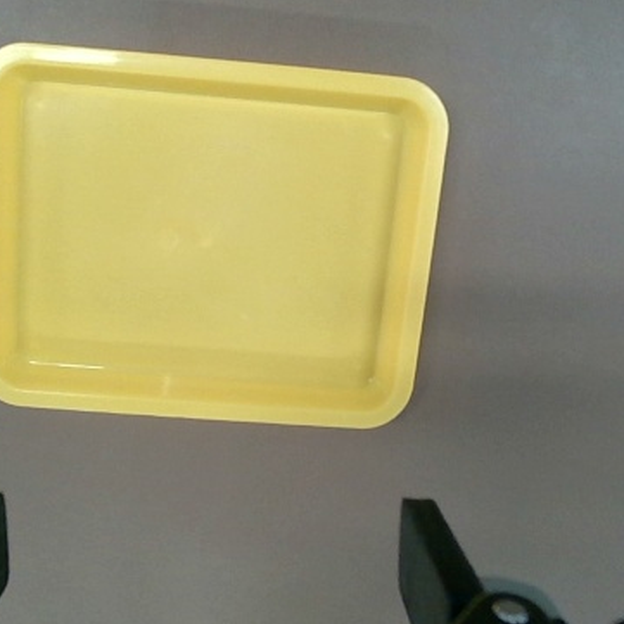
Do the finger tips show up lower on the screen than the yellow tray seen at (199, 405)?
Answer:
yes
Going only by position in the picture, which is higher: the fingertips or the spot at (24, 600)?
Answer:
the fingertips
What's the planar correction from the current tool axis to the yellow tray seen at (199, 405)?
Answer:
left: 28 mm / down: 85 mm
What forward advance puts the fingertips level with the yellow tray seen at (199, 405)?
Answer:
343 mm
